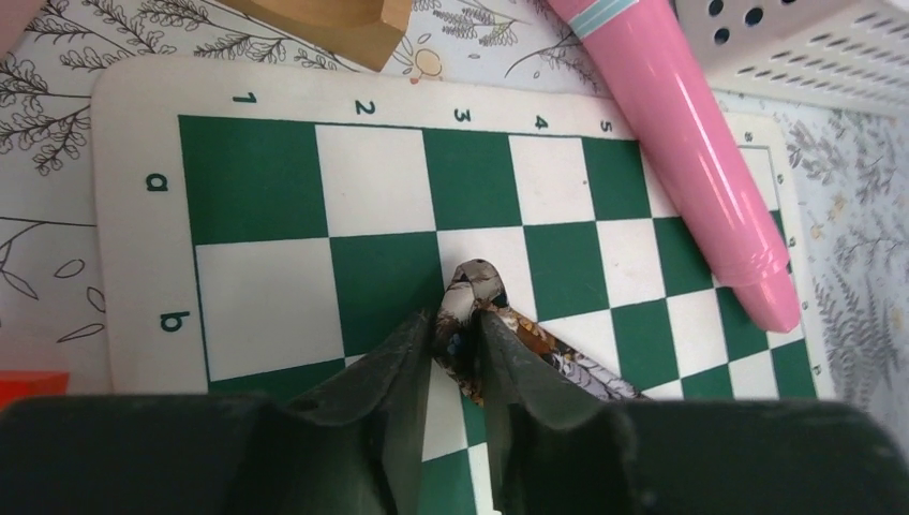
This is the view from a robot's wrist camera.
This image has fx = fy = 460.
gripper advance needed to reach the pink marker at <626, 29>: 0.10m
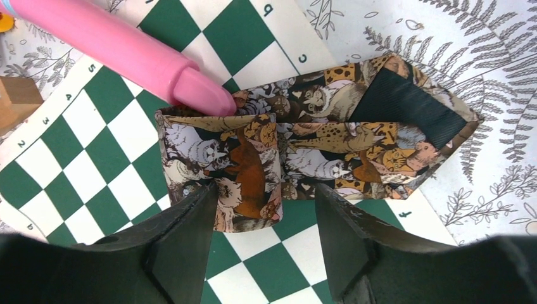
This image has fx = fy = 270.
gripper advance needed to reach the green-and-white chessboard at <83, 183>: 0.05m
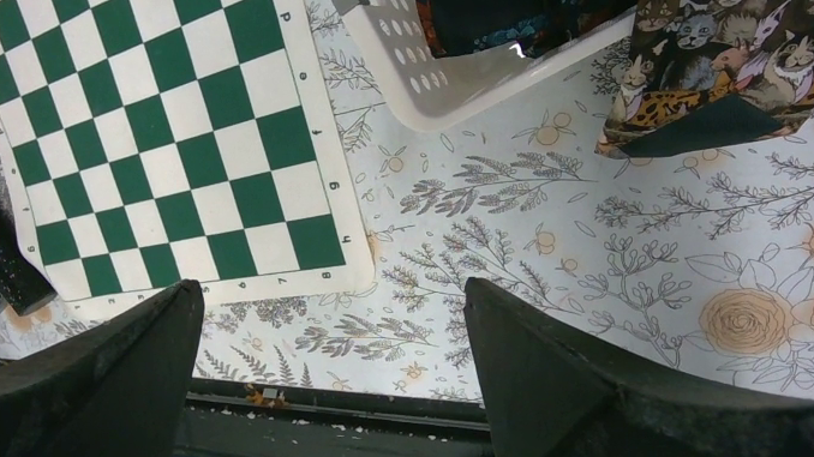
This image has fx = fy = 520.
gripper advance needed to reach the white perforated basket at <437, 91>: 0.13m
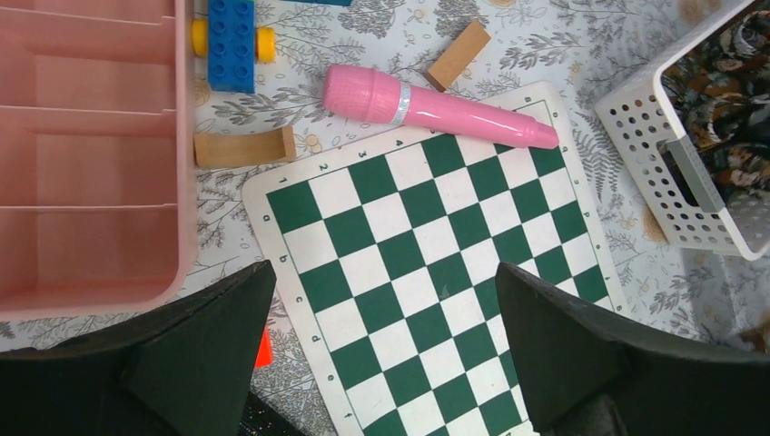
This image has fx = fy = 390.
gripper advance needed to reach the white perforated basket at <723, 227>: 0.15m
